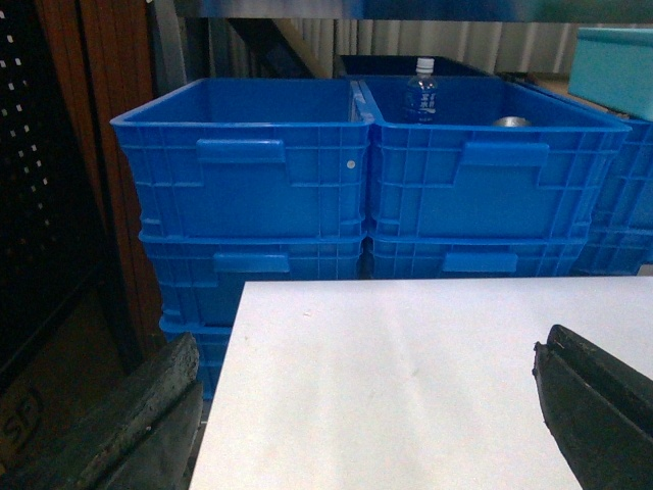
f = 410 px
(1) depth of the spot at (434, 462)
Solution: 34.3 cm
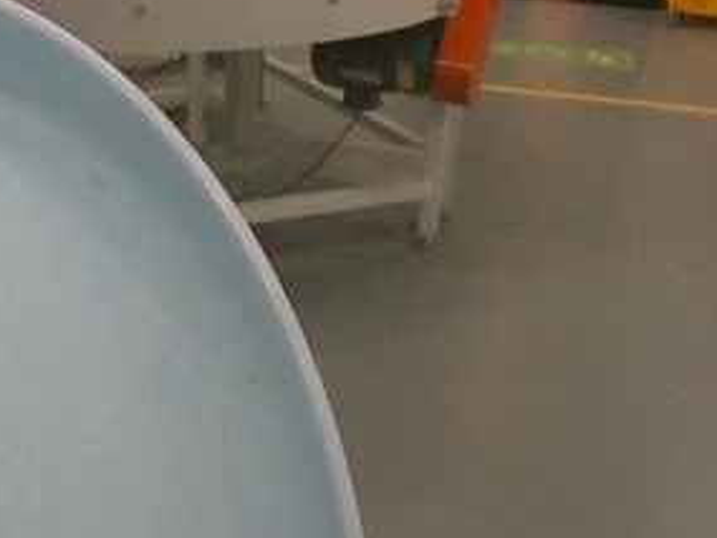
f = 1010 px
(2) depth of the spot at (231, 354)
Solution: 11.0 cm
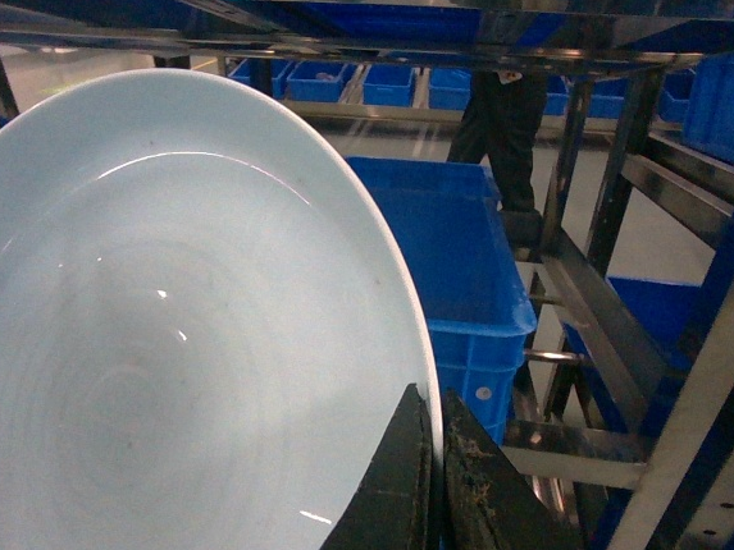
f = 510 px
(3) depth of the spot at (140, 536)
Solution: 12.4 cm
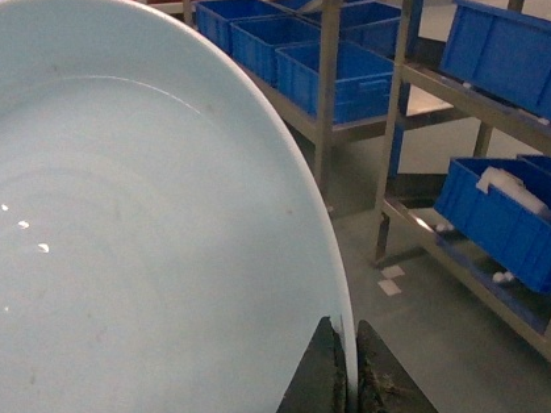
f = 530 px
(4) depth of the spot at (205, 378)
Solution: 11.5 cm
